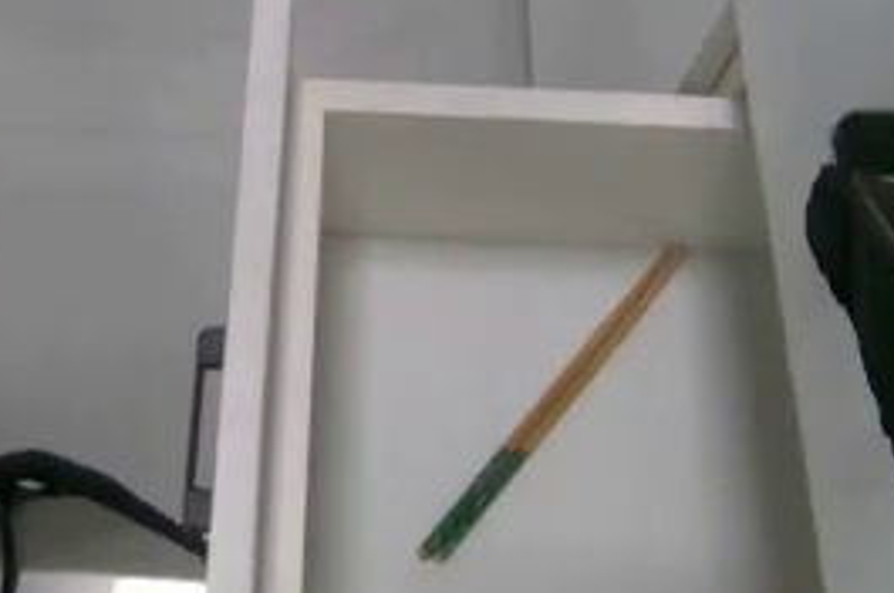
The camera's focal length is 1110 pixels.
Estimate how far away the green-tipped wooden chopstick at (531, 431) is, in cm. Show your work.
True span ≈ 23.5 cm
Endpoints: (425, 562), (682, 246)
Apparent span = sqrt((682 - 425)^2 + (562 - 246)^2) = 407 px
Distance = focal length * true span / apparent span = 1110 * 23.5 / 407 = 64.1 cm
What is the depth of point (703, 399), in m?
0.643
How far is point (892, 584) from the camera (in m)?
0.367
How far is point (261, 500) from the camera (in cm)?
45.4
